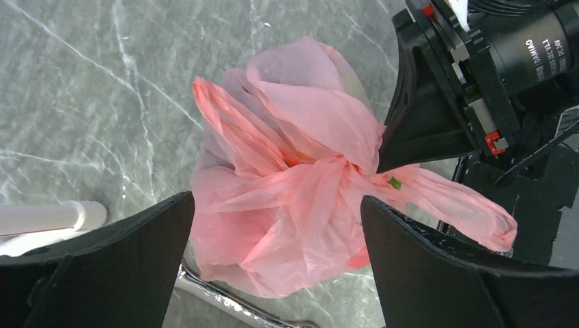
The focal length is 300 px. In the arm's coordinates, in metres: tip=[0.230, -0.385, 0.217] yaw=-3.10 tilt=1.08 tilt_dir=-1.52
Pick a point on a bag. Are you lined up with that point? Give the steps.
Bag: at (284, 174)
Going straight down, the gripper lands at: (284, 209)
Error right in the picture ≈ -0.001 m
Error up in the picture ≈ 0.027 m
Picture right, in the arm's axes = (cos(yaw), sin(yaw)) = (cos(-3.10), sin(-3.10)) = (-0.999, -0.042)
Picture up, in the arm's axes = (-sin(yaw), cos(yaw)) = (0.042, -0.999)
Move = error right * picture right + error up * picture up = -0.001 * (-0.999, -0.042) + 0.027 * (0.042, -0.999) = (0.002, -0.027) m
New position = tip + move = (0.230, -0.385) + (0.002, -0.027) = (0.232, -0.412) m
Length of the move = sqrt(0.002^2 + (-0.027)^2) = 0.027 m
Lined up (within 0.02 m)? 0.027 >= 0.02, so no
